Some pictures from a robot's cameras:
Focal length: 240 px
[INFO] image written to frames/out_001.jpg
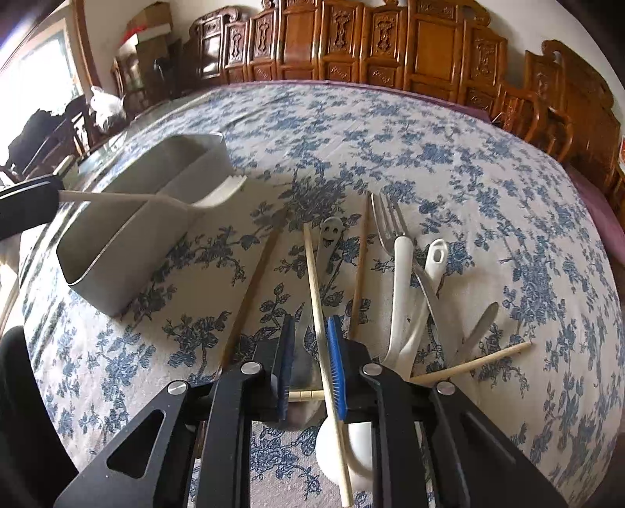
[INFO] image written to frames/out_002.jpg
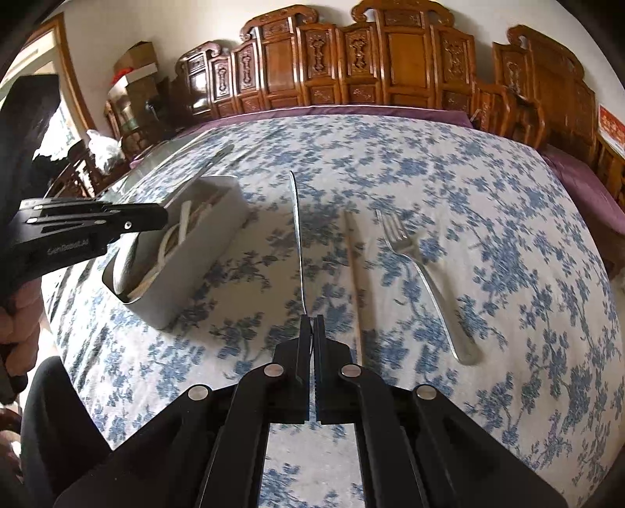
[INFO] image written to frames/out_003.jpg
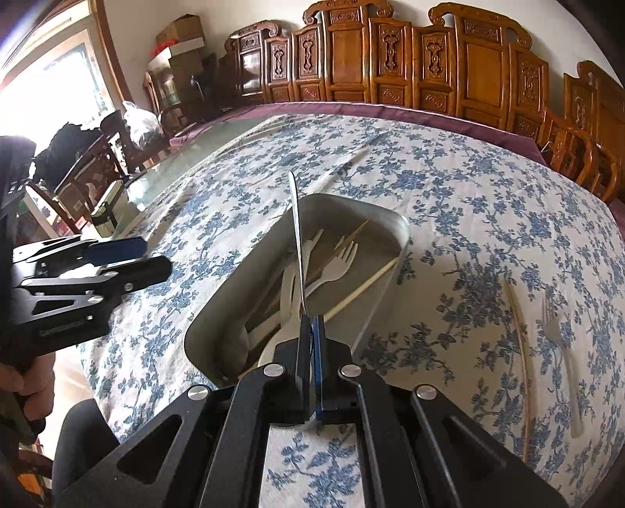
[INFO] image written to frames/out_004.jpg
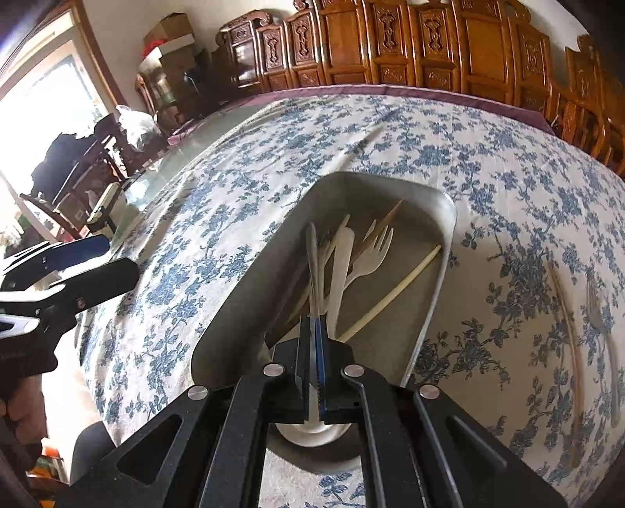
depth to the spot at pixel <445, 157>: 11 inches.
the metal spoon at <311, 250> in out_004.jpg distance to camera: 8 inches.
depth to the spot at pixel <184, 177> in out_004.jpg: 17 inches.
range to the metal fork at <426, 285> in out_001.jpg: 6 inches.
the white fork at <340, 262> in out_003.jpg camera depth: 10 inches.
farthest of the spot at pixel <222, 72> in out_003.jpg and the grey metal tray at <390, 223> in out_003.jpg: The spot at pixel <222, 72> in out_003.jpg.
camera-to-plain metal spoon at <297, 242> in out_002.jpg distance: 11 inches.
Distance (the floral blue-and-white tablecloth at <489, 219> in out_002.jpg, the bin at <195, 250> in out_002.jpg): 14 inches.
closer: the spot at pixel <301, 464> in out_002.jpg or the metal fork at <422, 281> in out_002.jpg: The spot at pixel <301, 464> in out_002.jpg.
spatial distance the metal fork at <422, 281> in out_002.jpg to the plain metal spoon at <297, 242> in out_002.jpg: 5 inches.
